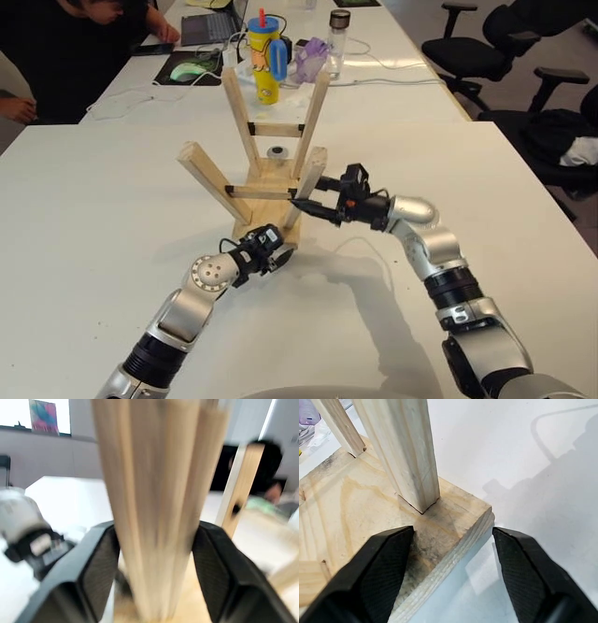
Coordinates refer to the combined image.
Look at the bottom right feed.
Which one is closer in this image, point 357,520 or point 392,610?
point 392,610

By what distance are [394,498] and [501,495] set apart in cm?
9.6

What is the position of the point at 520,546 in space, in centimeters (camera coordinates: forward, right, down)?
(6.5, 3.2, 1.2)

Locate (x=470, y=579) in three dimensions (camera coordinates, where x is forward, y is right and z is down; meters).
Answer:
(0.103, 0.014, 0.043)

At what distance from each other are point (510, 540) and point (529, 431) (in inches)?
6.21

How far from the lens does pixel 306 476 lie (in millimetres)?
172

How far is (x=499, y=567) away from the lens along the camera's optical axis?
103 millimetres

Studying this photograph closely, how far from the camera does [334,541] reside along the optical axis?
4.47 inches

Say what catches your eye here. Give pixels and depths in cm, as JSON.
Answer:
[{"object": "slotted seat board", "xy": [351, 506], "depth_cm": 12.8}]

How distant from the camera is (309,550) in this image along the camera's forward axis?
0.12m

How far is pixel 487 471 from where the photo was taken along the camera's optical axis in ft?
0.49

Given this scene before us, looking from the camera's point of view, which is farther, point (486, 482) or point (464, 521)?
point (486, 482)

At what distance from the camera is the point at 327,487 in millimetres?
152

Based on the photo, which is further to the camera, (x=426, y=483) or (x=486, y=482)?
(x=486, y=482)

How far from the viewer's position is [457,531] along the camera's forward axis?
9.3cm

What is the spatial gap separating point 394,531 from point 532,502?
0.11 m

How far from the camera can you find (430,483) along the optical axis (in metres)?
0.09

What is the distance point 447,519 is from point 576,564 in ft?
0.30
